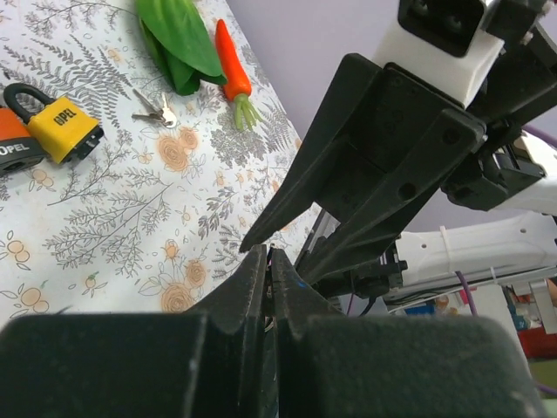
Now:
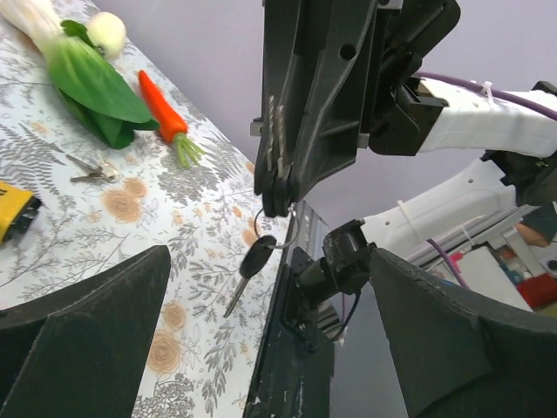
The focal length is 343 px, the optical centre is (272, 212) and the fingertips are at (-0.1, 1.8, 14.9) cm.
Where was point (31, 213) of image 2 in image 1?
[93, 142]
